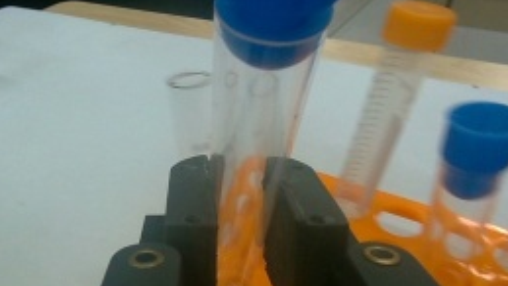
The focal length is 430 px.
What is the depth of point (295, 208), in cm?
7.9
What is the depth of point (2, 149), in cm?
33.1
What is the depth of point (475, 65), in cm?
42.7
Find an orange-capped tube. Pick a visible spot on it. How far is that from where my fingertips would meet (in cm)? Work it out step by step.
Where the fingertips would meet: pixel (241, 222), depth ≈ 11.2 cm
Orange-capped tube: pixel (420, 24), depth ≈ 13.3 cm
Ahead = object depth - fingertip depth = 13.3 - 11.2 = 2.1 cm
Right of the fingertips ≈ 5.8 cm
Down from the fingertips ≈ -6.1 cm
Distance = √(ahead² + right² + down²) = √(2.1² + 5.8² + (-6.1)²) = 8.7 cm
